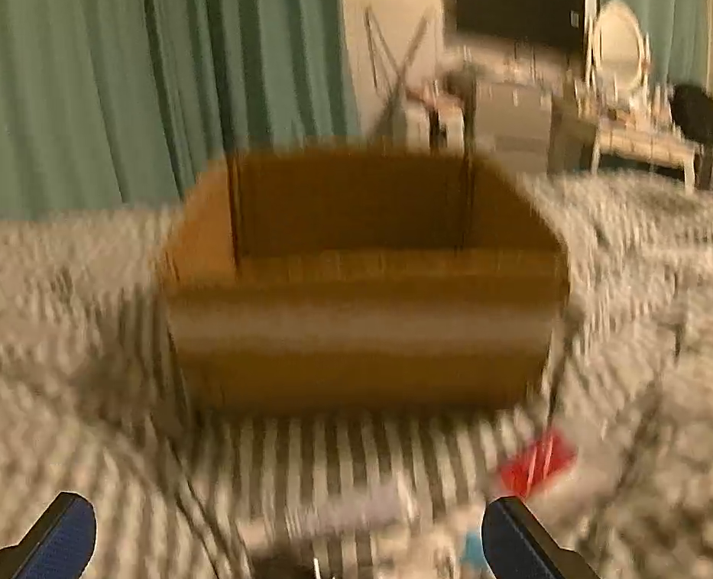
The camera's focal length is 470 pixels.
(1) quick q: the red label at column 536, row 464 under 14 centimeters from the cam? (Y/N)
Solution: N.
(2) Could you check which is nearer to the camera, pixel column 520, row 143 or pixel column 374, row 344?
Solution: Pixel column 374, row 344.
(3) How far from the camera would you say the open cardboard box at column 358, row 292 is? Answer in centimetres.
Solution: 28.3 centimeters.
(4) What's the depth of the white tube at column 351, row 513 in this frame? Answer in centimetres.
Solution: 28.0 centimeters.
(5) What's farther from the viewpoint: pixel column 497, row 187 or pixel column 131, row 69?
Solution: Pixel column 131, row 69.
